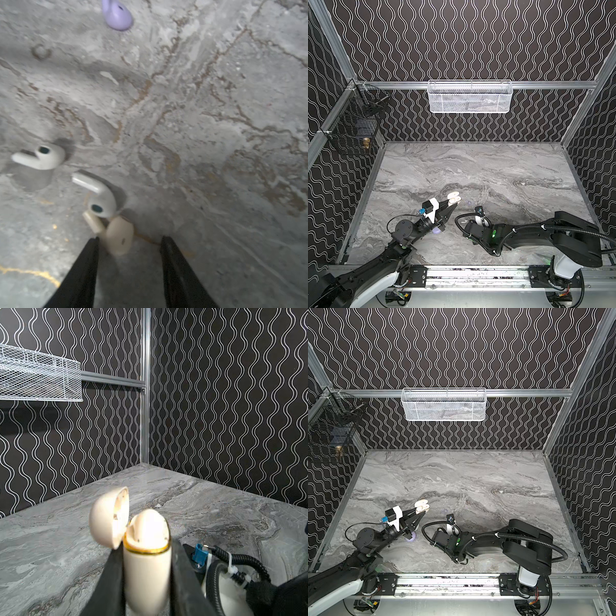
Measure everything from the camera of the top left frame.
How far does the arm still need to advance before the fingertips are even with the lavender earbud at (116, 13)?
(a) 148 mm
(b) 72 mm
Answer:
(b)
